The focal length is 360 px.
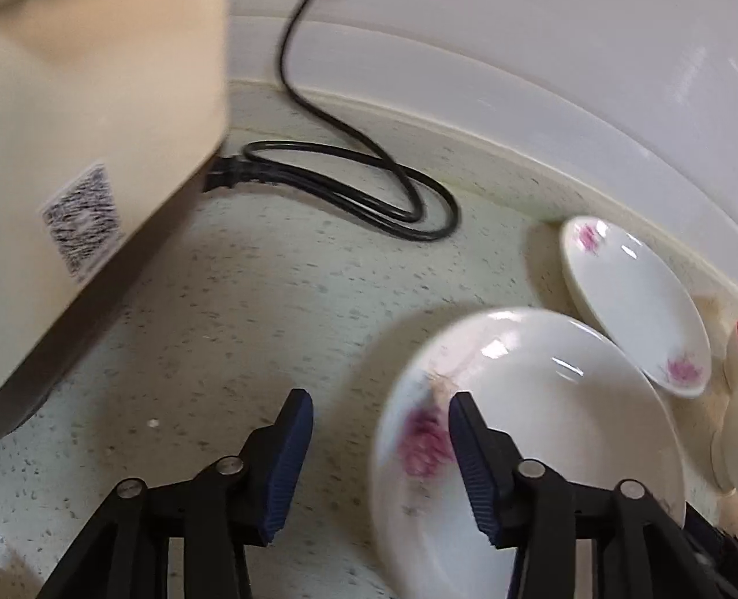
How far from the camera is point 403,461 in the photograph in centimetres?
11.3

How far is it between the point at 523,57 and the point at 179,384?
266 millimetres

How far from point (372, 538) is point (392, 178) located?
214mm

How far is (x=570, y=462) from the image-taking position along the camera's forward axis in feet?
0.406

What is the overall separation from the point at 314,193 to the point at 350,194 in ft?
0.064

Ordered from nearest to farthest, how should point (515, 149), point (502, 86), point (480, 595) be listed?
point (480, 595), point (502, 86), point (515, 149)

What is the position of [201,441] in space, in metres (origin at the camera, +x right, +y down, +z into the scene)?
(-0.059, 0.050, 0.109)

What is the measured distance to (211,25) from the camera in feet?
0.347

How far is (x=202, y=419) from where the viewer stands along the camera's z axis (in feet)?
0.375

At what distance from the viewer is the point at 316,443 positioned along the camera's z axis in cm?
11.8

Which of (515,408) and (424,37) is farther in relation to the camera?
(424,37)

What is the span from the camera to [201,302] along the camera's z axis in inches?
5.75

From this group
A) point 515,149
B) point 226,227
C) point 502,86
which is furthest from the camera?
point 515,149

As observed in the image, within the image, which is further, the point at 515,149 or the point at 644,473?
the point at 515,149

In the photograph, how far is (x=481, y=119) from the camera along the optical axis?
0.717 feet

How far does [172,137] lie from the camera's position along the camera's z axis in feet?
0.370

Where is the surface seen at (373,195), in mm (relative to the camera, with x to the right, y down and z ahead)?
(3, -67, 222)

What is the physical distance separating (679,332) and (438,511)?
24.2cm

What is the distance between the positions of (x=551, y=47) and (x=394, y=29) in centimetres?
10.6

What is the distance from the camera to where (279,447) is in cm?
8.1

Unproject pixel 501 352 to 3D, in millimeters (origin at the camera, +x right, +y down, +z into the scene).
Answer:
(59, 24, 150)

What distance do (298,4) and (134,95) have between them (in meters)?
0.175

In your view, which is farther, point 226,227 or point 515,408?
point 226,227
